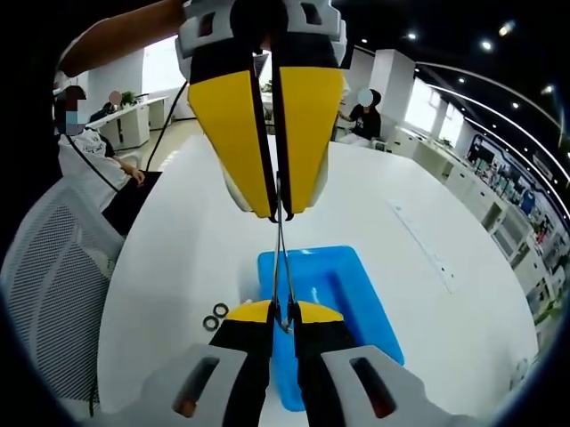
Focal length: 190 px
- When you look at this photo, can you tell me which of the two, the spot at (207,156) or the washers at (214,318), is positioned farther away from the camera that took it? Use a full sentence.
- When the spot at (207,156) and the washers at (214,318) are compared by camera distance, the farther is the spot at (207,156).
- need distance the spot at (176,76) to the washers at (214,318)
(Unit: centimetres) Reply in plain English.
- Straight-line distance, the spot at (176,76) to the washers at (214,318): 488.5 centimetres.
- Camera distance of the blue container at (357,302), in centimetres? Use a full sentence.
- Looking through the camera, the blue container at (357,302) is about 20.0 centimetres away.
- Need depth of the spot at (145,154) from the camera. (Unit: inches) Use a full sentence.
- The spot at (145,154) appears at a camera distance of 84.3 inches.
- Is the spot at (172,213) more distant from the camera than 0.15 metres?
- Yes
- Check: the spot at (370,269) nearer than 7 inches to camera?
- No
